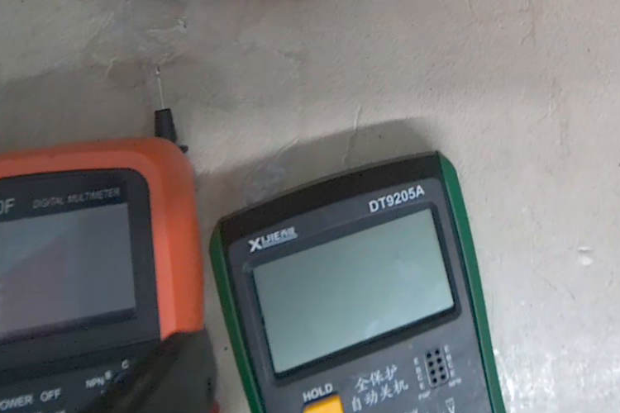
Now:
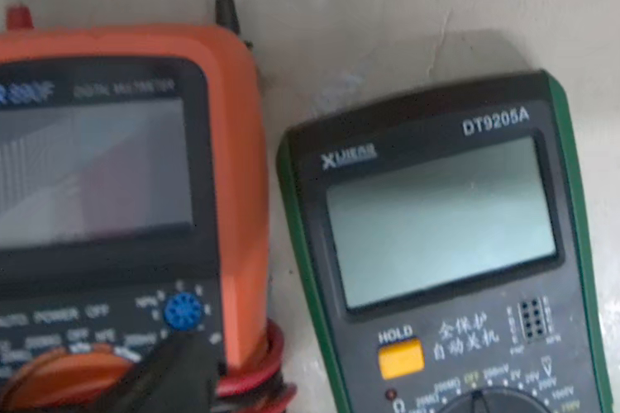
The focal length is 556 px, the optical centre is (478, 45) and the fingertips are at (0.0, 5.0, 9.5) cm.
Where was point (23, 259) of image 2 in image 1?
out of view
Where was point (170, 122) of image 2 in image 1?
[116, 223]
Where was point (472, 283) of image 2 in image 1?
[383, 339]
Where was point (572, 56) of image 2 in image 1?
[465, 137]
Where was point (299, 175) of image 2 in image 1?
[230, 259]
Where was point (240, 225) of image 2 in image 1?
[178, 307]
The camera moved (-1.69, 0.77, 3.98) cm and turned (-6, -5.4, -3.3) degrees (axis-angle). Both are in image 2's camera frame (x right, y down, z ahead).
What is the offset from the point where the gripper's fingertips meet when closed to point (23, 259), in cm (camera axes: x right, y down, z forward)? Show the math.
Match in image 1: out of view, so can't triangulate
Depth: about 12.9 cm
Right of the camera: about -10.6 cm
Down from the camera: about 4.7 cm
Offset = (right, down, depth) - fingertips = (-10.6, 4.7, 12.9) - (0.0, 5.0, 9.5) = (-10.6, -0.3, 3.4) cm
Would the fingertips close on that exact spot? no
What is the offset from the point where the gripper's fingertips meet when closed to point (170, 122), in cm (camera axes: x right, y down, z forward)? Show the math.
Match in image 1: (116, 223)
Lens distortion: small
Corrected for the turn = (116, 223) rotated by (6, 5.4, 3.3) degrees = (187, 135)
Disparity in x = 187 - 170 = 17 px
Pixels from centre = 187 - 478 = -291 px
Depth = (focal length * move right - pixels from centre * move ahead) / disparity = (556 * (-1.69) - (-291) * 3.98) / 17 = (-939.64 - (-1158.18)) / 17 = 218.54 / 17 = 12.9 cm
Right of the camera = (x - centre x) * depth / focal length = (170 - 478) * 12.9 / 556 = -7.1 cm
Down from the camera = (y - centre y) * depth / focal length = (122 - 45) * 12.9 / 556 = 1.8 cm
Offset = (right, down, depth) - fingertips = (-7.1, 1.8, 12.9) - (0.0, 5.0, 9.5) = (-7.1, -3.2, 3.4) cm
Would the fingertips close on that exact spot? no
